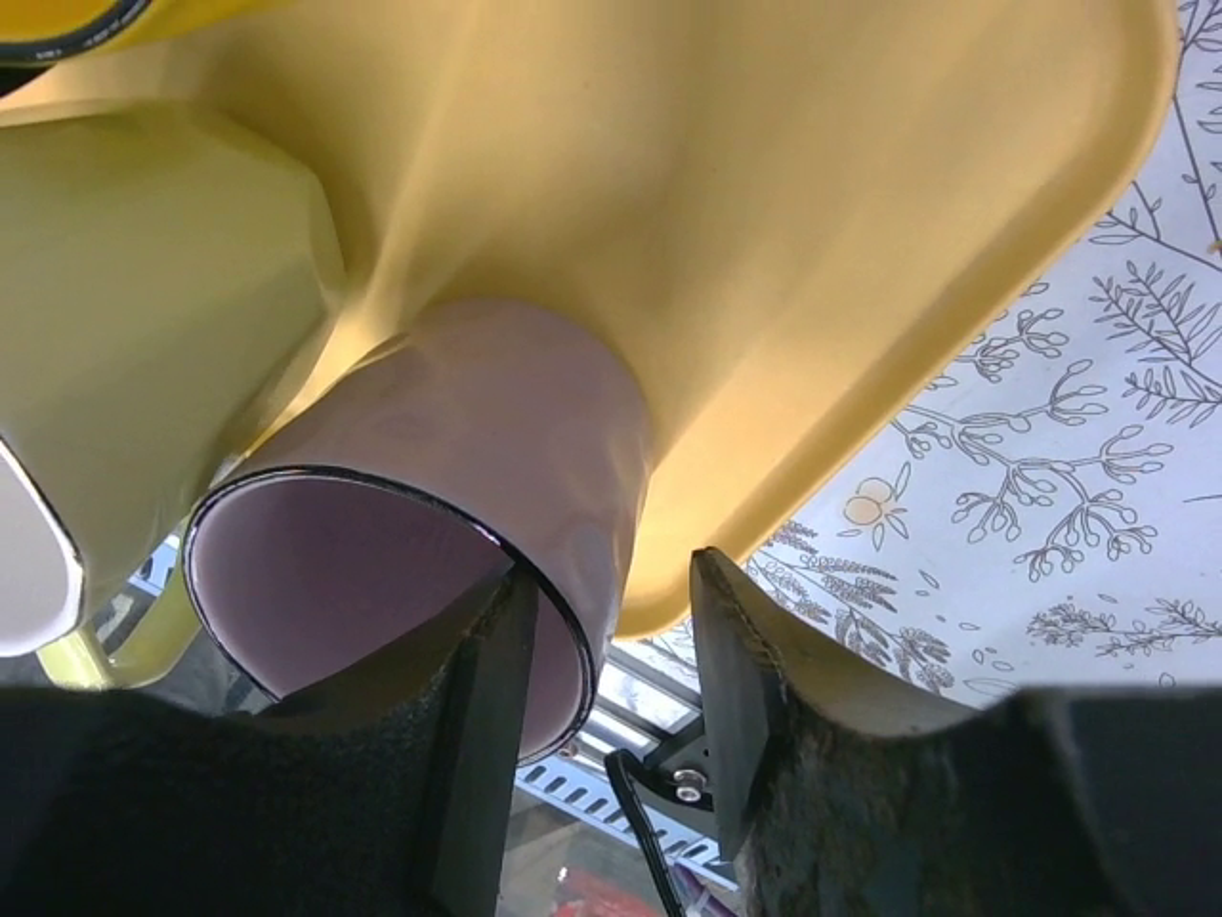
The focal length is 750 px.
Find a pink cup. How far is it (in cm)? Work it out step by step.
Pixel: (485, 444)
Opposite edges: (247, 462), (631, 557)
Apparent size = √((631 − 247)² + (557 − 462)²) = 396 px
Physical size ≈ 7.8 cm
Depth = focal length × physical size ÷ apparent size = 750 × 7.8 ÷ 396 = 14.8 cm
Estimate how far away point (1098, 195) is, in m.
0.148
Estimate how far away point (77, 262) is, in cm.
11.2
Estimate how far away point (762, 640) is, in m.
0.094
